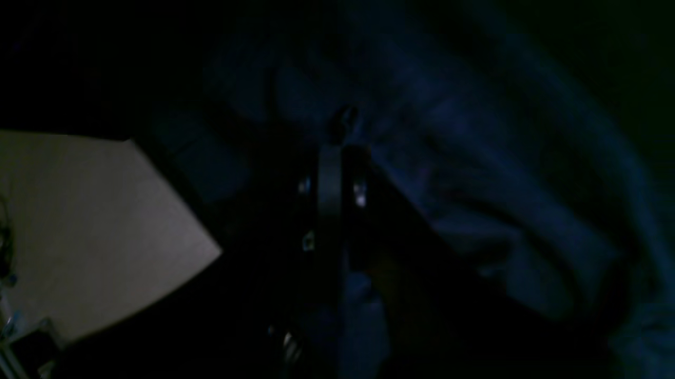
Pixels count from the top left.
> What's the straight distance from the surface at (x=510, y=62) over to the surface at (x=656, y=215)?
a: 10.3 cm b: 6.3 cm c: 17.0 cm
a
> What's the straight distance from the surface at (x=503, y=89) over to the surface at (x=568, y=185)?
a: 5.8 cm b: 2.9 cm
a
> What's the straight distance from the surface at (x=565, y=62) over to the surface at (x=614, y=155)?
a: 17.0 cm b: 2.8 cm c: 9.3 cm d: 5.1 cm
d
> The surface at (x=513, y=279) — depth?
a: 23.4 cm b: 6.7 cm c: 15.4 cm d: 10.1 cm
c
